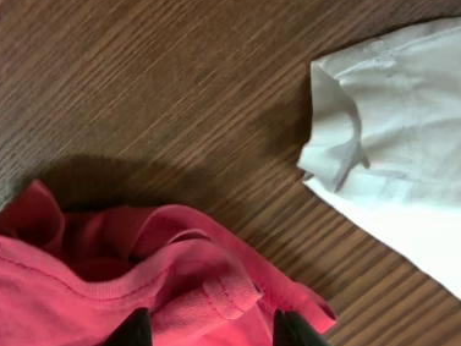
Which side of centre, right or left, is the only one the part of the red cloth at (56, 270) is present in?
left

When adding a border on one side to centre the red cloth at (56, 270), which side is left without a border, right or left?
right

